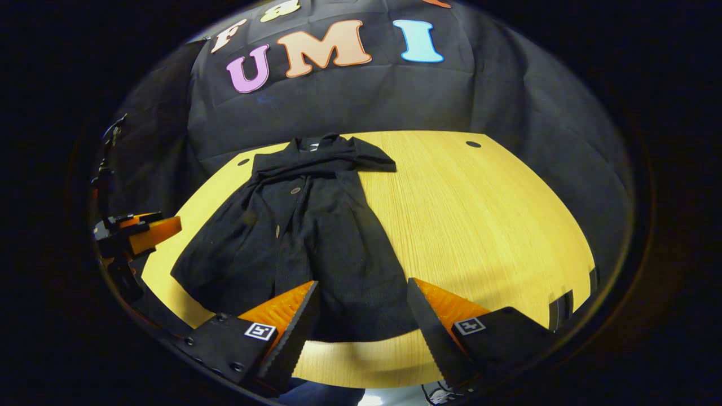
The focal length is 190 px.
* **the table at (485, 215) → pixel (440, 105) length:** 23 inches
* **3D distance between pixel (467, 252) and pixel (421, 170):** 10 inches
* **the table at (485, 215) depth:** 10 inches
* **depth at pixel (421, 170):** 15 inches
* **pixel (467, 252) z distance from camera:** 9 inches
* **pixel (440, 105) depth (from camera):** 21 inches
